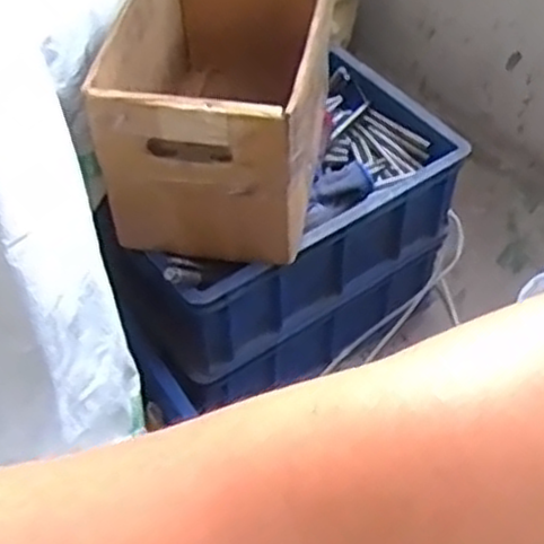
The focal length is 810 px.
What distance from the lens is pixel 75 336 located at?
2.290 ft

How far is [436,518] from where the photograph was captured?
19.9cm

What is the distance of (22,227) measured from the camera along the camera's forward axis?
0.67m

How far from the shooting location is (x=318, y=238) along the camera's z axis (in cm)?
88.7

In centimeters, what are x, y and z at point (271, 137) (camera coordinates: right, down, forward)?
(0.1, -12.1, 72.2)

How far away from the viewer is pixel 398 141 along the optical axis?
1043 mm

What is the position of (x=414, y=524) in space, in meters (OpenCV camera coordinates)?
(0.036, 0.062, 0.198)

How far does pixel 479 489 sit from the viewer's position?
198mm

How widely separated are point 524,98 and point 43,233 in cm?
89.0

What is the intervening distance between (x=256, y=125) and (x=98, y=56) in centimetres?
17.0

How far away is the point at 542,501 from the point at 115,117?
60.5 cm

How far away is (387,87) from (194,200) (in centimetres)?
34.8

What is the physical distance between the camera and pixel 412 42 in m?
1.44

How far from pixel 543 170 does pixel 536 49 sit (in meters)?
0.21

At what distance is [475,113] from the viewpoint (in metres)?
1.39

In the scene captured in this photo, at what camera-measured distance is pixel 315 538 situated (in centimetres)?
19.8

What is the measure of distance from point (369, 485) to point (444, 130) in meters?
0.82

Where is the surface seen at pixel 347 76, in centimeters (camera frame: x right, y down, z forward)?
(10.2, -26.3, 107.0)
